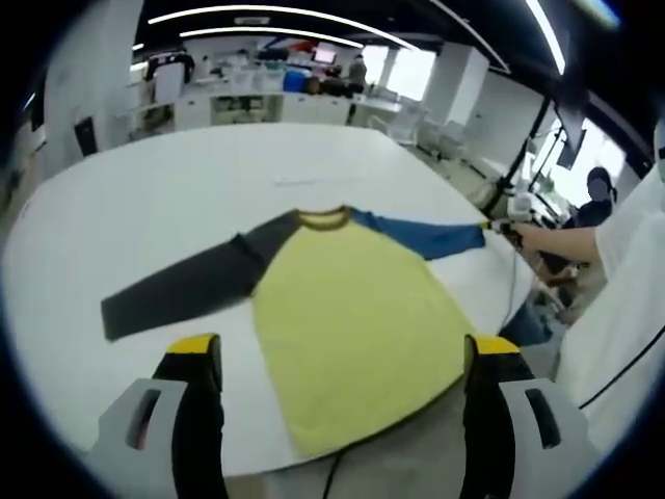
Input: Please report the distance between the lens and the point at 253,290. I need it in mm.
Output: 320 millimetres
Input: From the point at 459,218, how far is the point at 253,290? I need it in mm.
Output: 655 millimetres
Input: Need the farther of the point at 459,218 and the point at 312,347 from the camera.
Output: the point at 459,218
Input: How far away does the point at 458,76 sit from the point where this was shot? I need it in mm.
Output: 2759 millimetres
